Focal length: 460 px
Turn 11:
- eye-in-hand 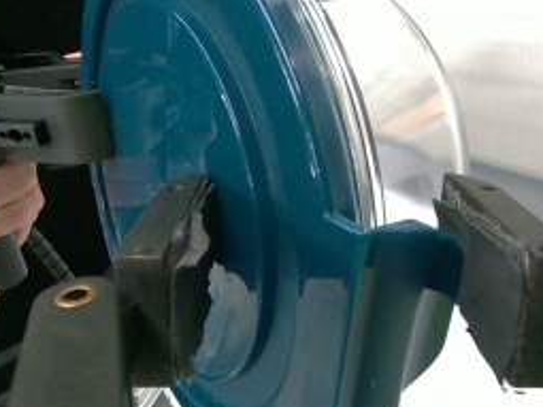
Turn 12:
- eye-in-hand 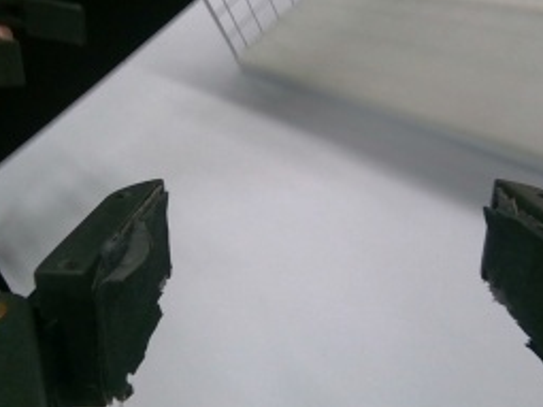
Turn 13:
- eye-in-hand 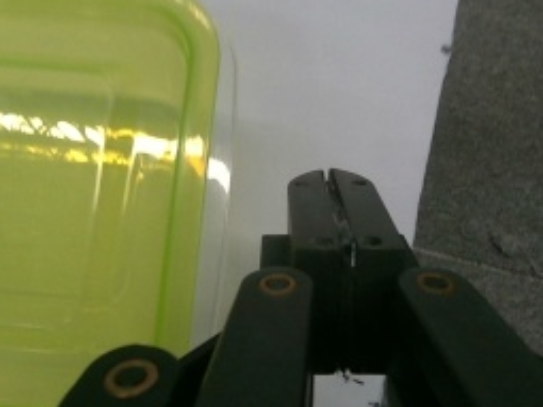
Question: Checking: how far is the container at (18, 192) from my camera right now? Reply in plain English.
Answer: 16.0 cm, roughly.

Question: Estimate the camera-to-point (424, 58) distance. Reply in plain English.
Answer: Close to 16.9 cm.

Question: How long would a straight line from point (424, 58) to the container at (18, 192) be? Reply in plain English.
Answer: Straight line: 15.2 cm.

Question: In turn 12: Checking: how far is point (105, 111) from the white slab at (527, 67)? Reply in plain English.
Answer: That's roughly 43.2 cm.

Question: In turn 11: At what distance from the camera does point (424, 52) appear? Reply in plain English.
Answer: Somewhere near 13.4 cm.

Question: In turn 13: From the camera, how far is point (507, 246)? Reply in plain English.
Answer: Point (507, 246) sits about 82.1 cm away.

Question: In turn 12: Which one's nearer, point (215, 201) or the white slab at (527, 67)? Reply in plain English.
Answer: Should be the white slab at (527, 67).

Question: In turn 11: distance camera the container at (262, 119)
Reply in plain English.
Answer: Somewhere near 8.3 cm.

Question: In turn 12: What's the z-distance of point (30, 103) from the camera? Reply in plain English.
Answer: 114.3 cm from the camera.

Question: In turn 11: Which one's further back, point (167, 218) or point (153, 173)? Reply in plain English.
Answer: Point (153, 173).

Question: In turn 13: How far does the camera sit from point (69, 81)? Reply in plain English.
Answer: Looks like 16.6 cm.

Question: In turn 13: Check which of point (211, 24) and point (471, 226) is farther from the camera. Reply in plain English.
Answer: I'd go with point (471, 226).

